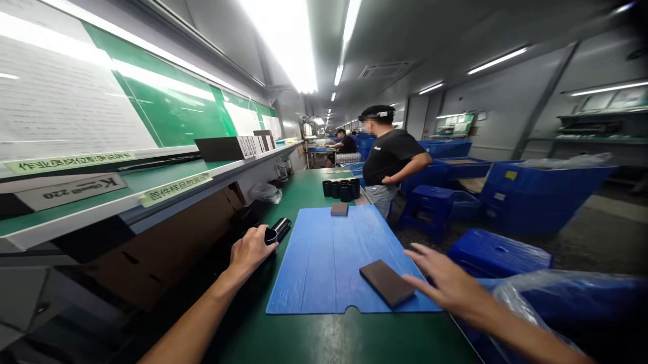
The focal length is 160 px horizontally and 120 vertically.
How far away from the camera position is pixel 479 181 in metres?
2.833

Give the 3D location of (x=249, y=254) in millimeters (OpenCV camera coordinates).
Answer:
(-156, 212, 343)

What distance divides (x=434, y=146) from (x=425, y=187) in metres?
1.573

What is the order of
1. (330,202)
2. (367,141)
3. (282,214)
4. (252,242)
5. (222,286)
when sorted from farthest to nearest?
(367,141)
(330,202)
(282,214)
(252,242)
(222,286)

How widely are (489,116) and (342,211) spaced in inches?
264.14

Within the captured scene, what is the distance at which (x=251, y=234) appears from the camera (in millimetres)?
382

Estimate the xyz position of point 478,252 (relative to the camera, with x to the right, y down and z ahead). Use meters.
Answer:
(0.809, 0.487, 0.805)

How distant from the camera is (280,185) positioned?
113.9 cm

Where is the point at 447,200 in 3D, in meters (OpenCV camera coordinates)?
(1.255, 0.252, 1.555)

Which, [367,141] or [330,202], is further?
[367,141]

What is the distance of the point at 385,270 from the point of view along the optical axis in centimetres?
38.7

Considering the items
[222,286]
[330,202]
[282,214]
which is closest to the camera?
[222,286]

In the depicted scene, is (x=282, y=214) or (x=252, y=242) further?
(x=282, y=214)

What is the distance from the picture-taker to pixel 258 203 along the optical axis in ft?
2.835

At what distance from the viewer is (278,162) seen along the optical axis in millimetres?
1352

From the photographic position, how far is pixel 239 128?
852 millimetres

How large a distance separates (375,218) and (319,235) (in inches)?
9.73

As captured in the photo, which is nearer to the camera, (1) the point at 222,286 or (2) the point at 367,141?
(1) the point at 222,286

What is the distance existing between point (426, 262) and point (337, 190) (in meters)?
0.576

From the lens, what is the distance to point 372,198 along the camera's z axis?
128.3 centimetres

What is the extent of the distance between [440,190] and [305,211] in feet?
4.980

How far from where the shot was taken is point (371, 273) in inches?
14.83

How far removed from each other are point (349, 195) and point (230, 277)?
61.5cm
